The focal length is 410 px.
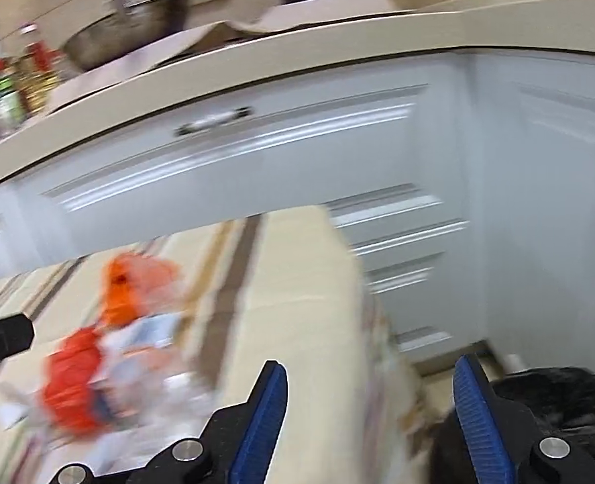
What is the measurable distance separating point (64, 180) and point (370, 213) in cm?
53.4

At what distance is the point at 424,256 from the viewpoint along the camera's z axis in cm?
74.3

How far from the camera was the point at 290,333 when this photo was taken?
28.8cm

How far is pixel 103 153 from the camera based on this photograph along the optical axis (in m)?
0.604

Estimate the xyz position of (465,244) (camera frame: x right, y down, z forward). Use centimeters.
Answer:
(31.7, 0.2, 73.9)

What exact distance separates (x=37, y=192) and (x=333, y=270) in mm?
569

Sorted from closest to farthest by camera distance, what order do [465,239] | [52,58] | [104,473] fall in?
[104,473], [465,239], [52,58]

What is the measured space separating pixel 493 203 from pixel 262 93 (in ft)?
1.414

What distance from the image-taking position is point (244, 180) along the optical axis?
650mm

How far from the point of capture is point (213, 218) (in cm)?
67.0

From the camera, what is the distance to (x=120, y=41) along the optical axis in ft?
2.298

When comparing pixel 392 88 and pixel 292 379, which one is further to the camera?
pixel 392 88

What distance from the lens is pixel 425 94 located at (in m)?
0.615

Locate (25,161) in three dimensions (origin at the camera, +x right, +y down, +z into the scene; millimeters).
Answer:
(-464, -140, 577)

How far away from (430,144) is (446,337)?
428 mm

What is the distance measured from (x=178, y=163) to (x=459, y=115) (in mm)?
466

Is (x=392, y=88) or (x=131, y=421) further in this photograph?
(x=392, y=88)

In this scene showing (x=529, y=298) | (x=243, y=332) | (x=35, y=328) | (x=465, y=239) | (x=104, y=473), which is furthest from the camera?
(x=465, y=239)

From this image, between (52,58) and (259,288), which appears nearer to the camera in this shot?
(259,288)

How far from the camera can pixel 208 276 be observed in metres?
0.402

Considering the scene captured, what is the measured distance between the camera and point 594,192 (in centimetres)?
37.8

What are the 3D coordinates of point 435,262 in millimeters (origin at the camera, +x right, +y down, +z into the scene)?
(260, 37, 751)

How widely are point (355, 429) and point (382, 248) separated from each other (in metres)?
0.538
